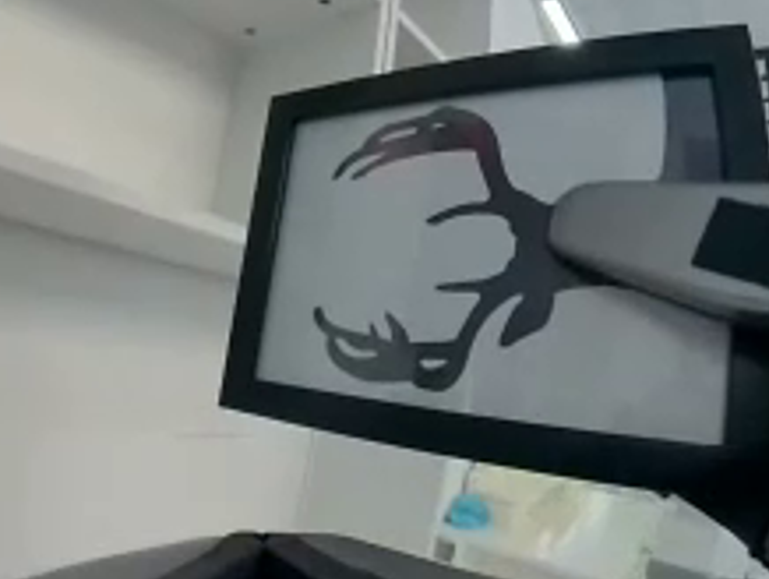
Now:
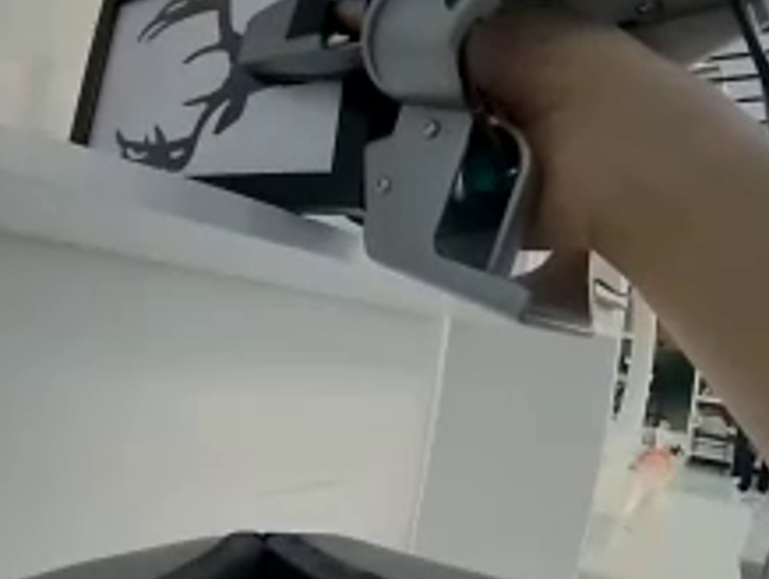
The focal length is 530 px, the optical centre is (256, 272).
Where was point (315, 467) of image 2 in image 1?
[217, 418]
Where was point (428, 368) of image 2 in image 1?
hidden
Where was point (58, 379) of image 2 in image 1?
[3, 324]
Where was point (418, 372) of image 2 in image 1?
hidden
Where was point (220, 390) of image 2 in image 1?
[133, 344]
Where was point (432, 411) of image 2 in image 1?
hidden
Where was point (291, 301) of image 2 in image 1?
[195, 278]
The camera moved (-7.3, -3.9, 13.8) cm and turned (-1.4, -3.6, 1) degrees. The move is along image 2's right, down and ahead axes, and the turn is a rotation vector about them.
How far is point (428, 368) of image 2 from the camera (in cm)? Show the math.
In image 1: hidden, so can't triangulate
Depth ≈ 71.4 cm
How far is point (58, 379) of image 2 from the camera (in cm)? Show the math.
In image 1: (3, 324)
Lens distortion: too large to triangulate
Depth ≈ 40.2 cm
